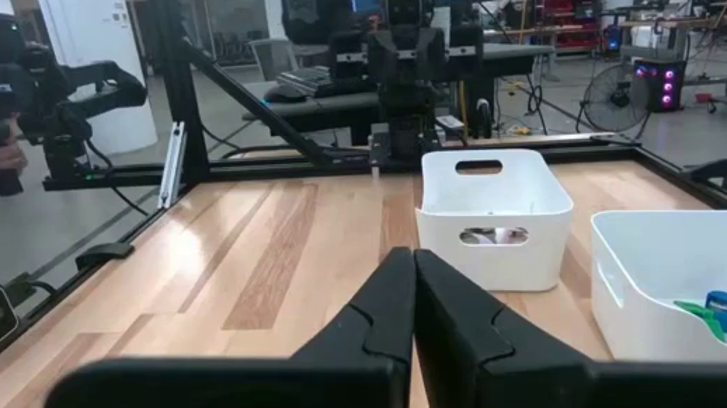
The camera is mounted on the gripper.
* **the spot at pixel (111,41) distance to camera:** 3.57 metres
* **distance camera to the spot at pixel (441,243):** 0.40 metres
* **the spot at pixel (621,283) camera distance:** 0.30 metres
